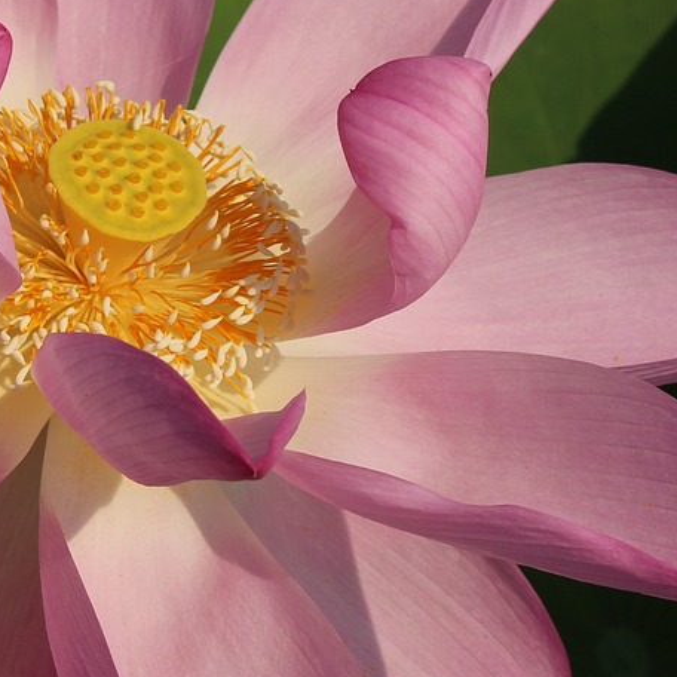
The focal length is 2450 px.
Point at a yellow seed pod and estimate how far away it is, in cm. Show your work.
Position in the image: (128, 180)
Opposite edges: (51, 155), (204, 202)
Apparent size = sqrt((204 - 51)**2 + (202 - 155)**2) = 160 px
Physical size ~ 2.4 cm
Distance from the camera = focal length * physical size / apparent size = 2450 * 2.4 / 160 = 36.8 cm
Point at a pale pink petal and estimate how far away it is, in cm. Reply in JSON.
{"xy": [625, 279], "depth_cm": 36.8}
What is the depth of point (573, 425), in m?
0.345
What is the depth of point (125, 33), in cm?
40.1
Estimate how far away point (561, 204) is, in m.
0.375
